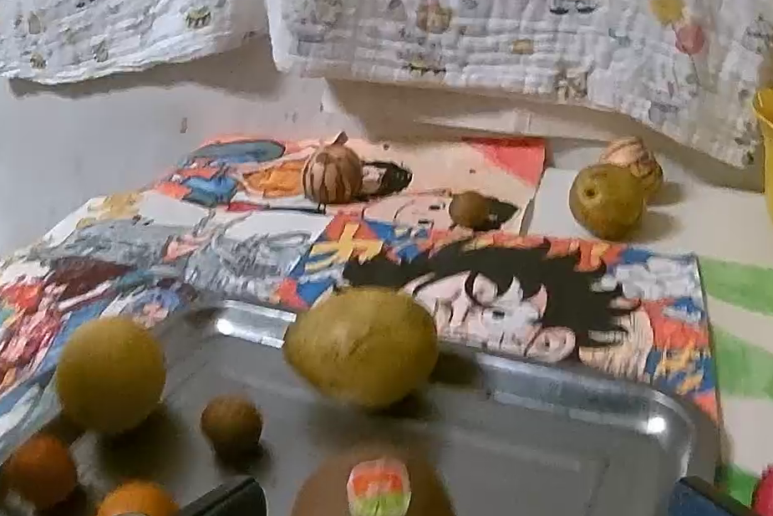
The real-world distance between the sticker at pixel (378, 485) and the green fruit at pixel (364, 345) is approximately 0.09 metres.
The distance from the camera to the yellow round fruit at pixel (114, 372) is 0.25 metres.
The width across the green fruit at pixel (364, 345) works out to 0.06 metres.
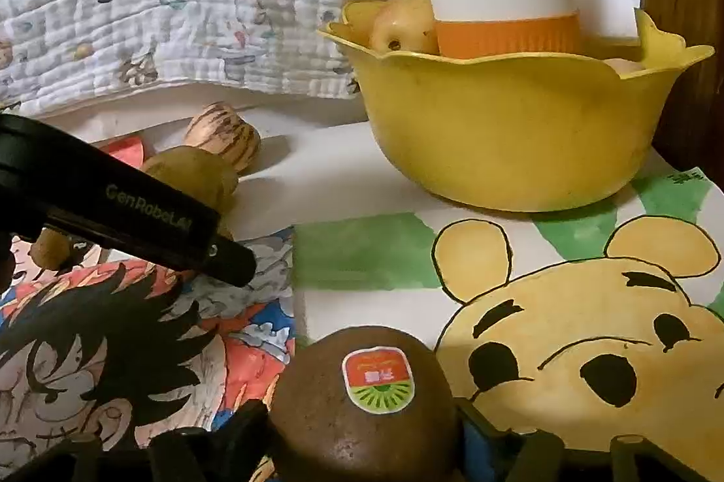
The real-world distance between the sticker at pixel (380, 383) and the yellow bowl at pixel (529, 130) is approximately 0.14 metres.
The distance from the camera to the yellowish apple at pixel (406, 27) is 0.25 metres.
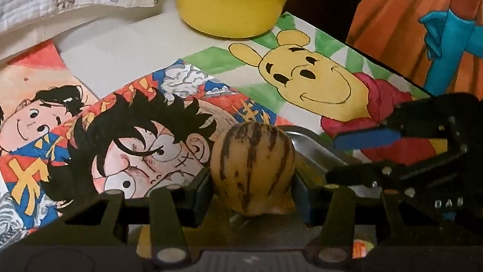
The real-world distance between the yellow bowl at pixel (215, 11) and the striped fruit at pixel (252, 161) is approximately 0.28 metres.
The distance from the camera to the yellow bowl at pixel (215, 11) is 0.36 metres.
